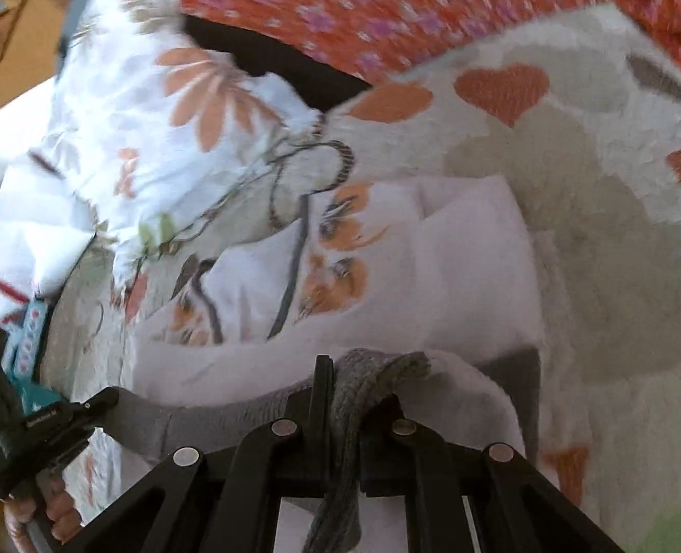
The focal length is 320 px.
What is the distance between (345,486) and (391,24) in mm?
415

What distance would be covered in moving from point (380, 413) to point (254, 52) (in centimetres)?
40.0

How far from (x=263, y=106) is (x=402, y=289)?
0.287 metres

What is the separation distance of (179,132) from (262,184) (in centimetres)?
11.9

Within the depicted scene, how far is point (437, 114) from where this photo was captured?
0.237 m

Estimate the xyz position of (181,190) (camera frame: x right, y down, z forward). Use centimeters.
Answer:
(-19.6, -10.8, 34.9)

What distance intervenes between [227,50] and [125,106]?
14.3 cm

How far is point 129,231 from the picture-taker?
41.8cm

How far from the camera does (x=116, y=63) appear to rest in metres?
0.239

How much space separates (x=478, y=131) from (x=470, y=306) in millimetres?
149

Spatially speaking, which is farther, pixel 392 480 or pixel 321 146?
pixel 321 146

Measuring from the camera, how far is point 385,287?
177 millimetres

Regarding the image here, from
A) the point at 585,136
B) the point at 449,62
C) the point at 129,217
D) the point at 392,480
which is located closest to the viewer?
the point at 392,480

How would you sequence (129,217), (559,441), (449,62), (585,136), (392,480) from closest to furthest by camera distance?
(392,480), (559,441), (585,136), (449,62), (129,217)

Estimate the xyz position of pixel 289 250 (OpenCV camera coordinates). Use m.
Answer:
(-0.040, -0.020, 0.244)

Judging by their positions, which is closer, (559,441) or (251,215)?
(559,441)

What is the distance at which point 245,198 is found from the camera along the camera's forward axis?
34.3cm

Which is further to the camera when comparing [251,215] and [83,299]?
[83,299]

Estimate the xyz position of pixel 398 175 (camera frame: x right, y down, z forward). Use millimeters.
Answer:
(44, -76, 228)

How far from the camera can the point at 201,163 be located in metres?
0.329

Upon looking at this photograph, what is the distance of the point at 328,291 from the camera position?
0.678 feet

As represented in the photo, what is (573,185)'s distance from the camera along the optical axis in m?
0.154

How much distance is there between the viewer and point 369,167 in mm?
250
